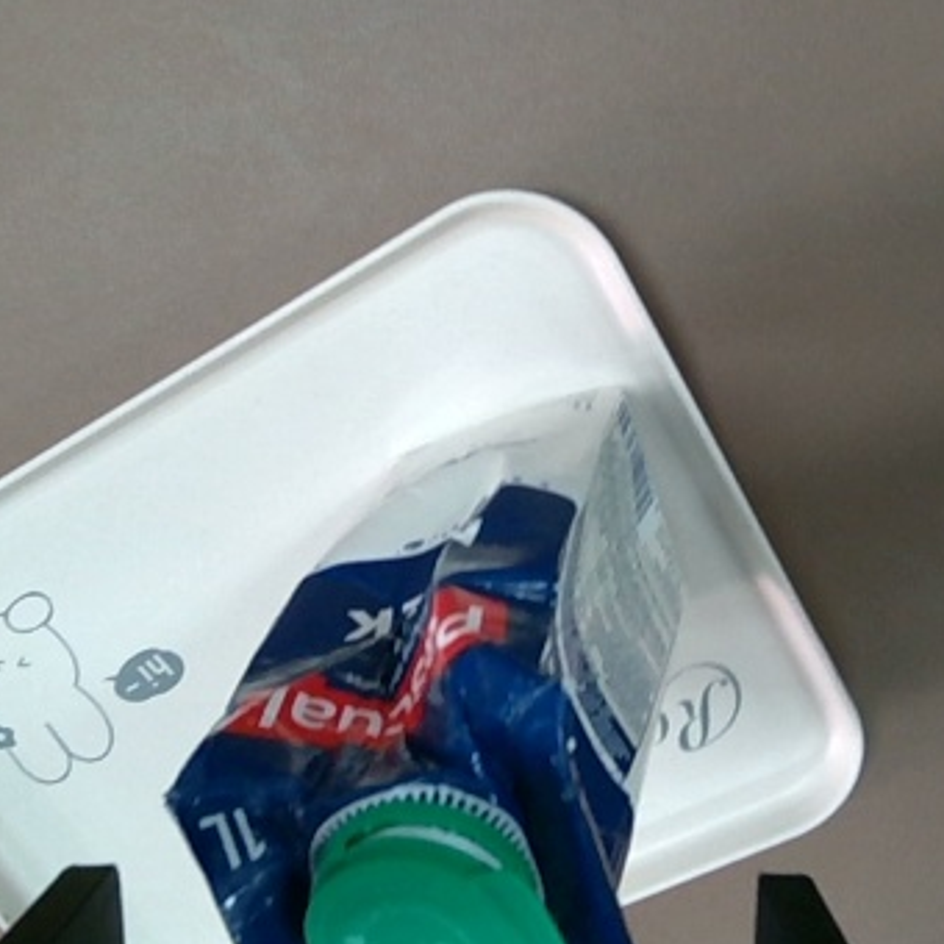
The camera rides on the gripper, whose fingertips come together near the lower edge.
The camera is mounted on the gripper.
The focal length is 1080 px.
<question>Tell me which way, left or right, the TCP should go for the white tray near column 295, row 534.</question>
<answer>left</answer>
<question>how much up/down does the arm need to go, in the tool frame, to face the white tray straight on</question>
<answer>up by 0.032 m</answer>
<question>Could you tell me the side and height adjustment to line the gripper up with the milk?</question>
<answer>right by 0.003 m; up by 0.027 m</answer>
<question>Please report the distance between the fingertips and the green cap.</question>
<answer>0.032 m</answer>
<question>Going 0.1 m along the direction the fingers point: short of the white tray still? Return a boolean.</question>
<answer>true</answer>
